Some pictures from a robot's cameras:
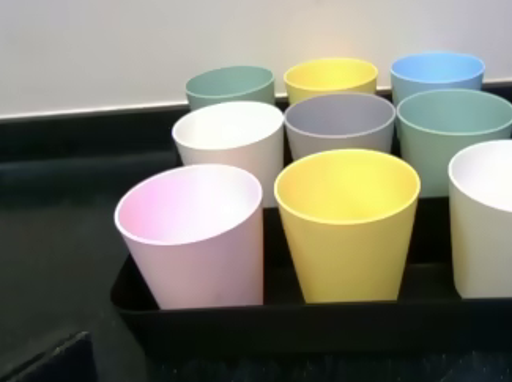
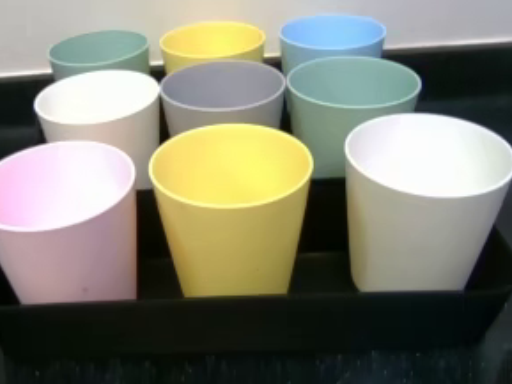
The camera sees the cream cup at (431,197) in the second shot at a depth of 22.6 cm.
